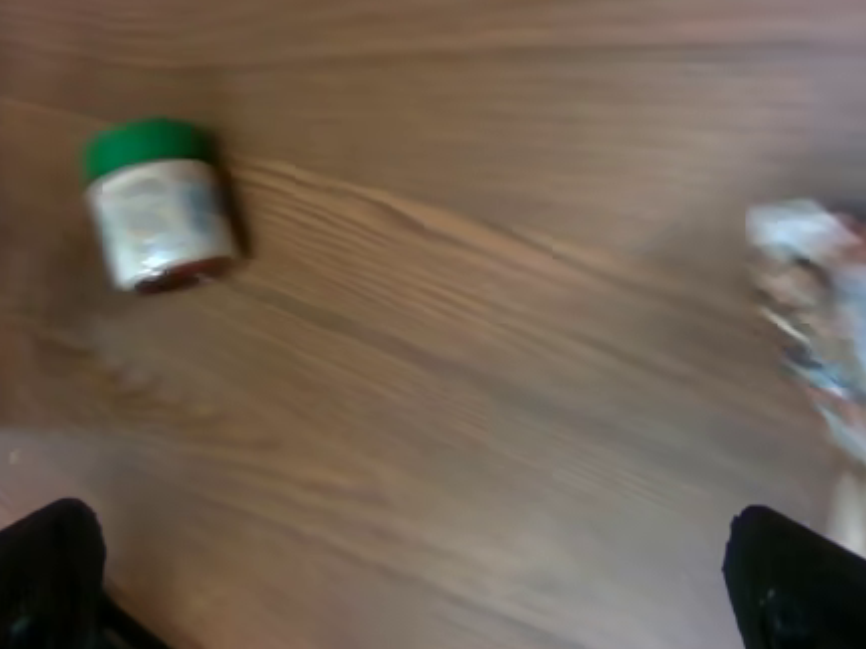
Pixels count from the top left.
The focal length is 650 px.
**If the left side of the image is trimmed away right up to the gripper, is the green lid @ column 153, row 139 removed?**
Yes

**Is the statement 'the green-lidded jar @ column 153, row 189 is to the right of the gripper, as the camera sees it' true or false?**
False

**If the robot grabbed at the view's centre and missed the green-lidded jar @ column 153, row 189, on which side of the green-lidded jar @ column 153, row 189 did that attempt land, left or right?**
Right

